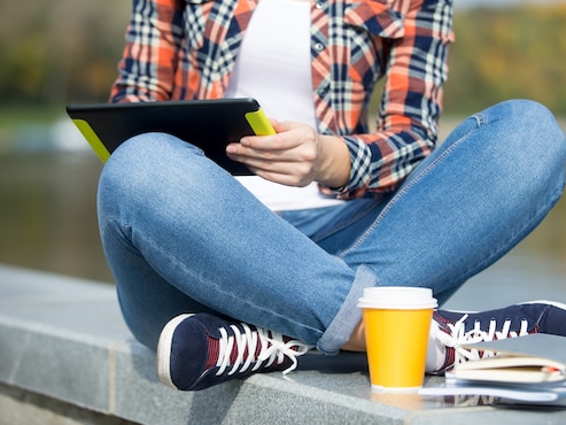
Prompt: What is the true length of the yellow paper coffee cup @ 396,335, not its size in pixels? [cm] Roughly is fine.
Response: 11 cm

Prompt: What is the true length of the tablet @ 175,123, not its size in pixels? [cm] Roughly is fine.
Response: 23 cm

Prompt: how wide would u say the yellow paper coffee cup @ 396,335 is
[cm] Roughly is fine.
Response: 7 cm

